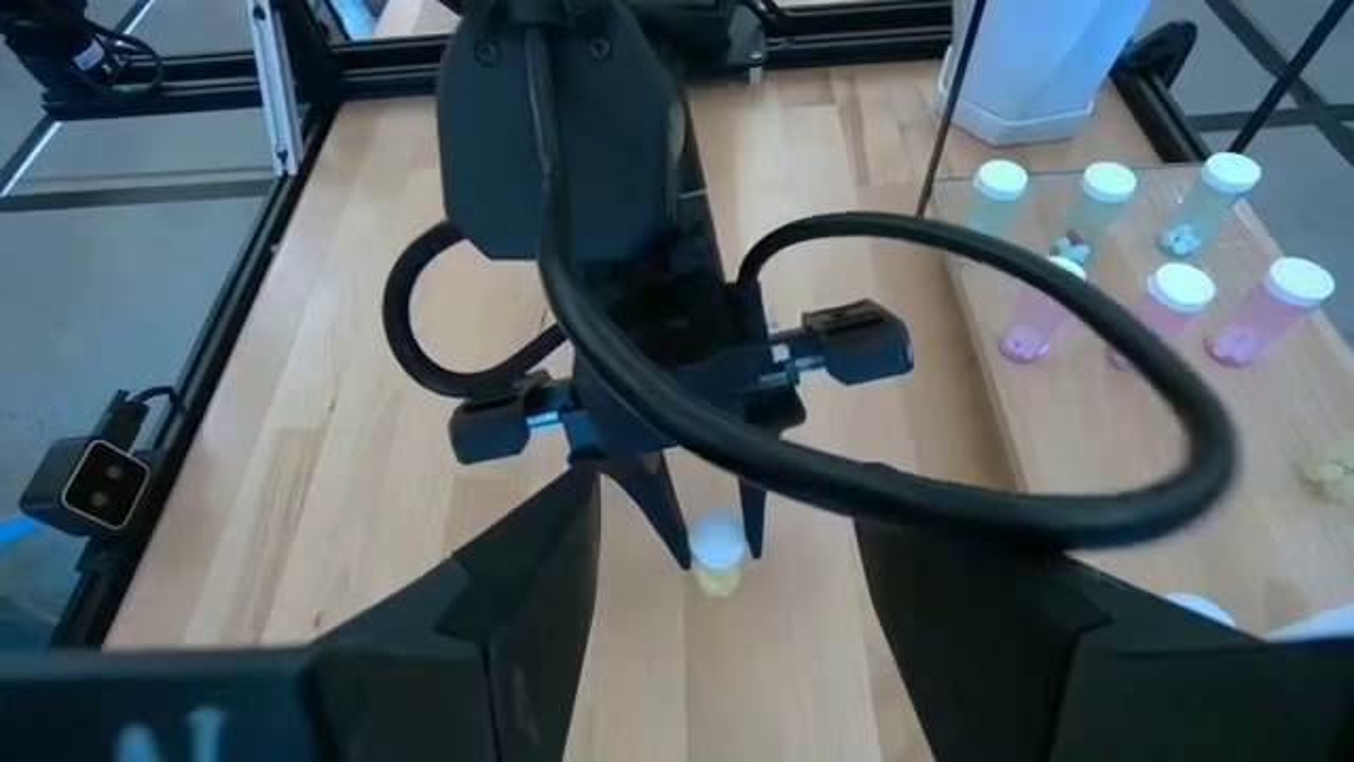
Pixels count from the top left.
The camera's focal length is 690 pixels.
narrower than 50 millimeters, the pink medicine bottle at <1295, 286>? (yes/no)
yes

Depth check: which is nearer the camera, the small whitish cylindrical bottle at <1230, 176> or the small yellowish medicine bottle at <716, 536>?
That's the small yellowish medicine bottle.

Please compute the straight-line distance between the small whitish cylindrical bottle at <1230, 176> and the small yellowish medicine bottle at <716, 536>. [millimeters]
Straight line: 349 millimeters.

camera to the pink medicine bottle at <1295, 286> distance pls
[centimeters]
Approximately 32.7 centimeters.

